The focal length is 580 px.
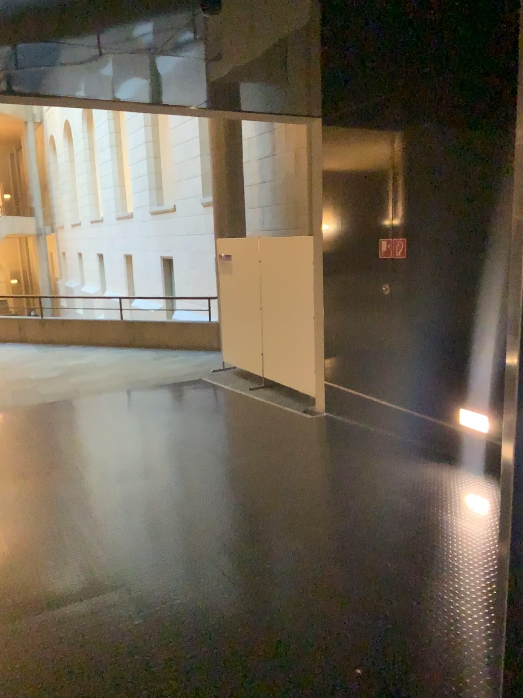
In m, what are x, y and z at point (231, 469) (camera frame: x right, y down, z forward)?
(-0.21, 0.94, 4.27)

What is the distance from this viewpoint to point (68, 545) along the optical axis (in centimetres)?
325

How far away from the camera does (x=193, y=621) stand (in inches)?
97.7

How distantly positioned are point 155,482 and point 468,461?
2.25 m

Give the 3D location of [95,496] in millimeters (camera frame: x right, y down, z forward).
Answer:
(-1105, 1037, 3891)

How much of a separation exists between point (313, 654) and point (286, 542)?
91 cm

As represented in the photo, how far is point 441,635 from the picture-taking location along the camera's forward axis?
231 centimetres

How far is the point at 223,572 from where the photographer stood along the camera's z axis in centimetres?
288

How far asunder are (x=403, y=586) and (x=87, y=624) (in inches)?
55.6

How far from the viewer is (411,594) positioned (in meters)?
2.58

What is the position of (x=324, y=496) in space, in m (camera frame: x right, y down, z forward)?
(0.41, 0.99, 3.71)

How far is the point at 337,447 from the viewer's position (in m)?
4.66

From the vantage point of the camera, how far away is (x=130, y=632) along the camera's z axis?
244 cm

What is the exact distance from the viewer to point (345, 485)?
3883 millimetres

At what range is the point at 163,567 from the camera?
2977 mm

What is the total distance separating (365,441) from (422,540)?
1.76m
